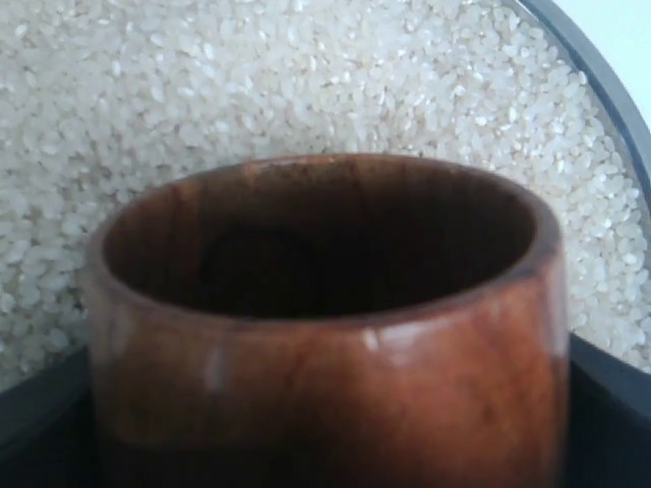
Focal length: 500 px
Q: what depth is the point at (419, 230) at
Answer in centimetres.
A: 10.7 centimetres.
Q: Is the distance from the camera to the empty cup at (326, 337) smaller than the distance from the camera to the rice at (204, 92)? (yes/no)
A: Yes.
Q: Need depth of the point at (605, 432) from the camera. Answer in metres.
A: 0.075 metres.
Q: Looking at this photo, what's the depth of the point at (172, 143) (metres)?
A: 0.122 metres.
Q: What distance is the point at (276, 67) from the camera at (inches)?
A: 5.1 inches.
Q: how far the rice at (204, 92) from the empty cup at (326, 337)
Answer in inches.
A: 3.5 inches.
